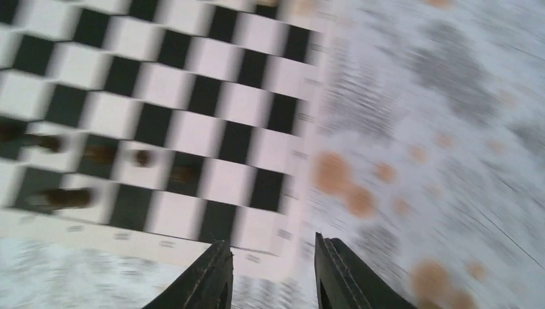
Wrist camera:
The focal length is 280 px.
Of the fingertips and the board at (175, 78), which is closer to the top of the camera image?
The board at (175, 78).
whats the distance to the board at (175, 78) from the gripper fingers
About 21 centimetres.
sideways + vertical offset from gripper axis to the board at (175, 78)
Left by 10 centimetres / up by 3 centimetres.
